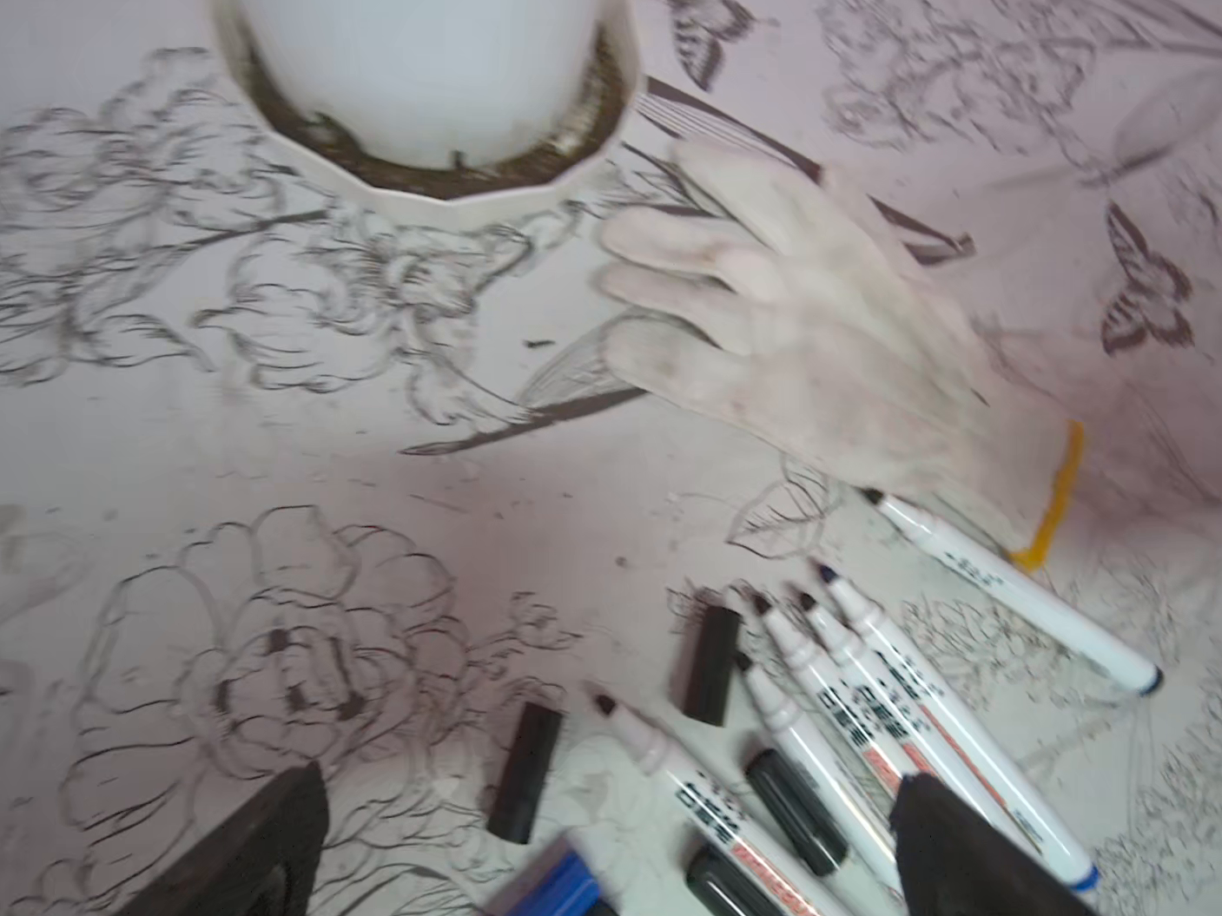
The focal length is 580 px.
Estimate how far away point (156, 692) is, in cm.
16.6
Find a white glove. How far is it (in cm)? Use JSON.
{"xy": [844, 366], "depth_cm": 23.6}
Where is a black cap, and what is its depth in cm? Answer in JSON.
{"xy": [538, 725], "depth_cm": 17.3}
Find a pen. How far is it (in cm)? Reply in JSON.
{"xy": [920, 525], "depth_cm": 22.2}
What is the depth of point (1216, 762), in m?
0.228
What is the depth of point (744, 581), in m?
0.211
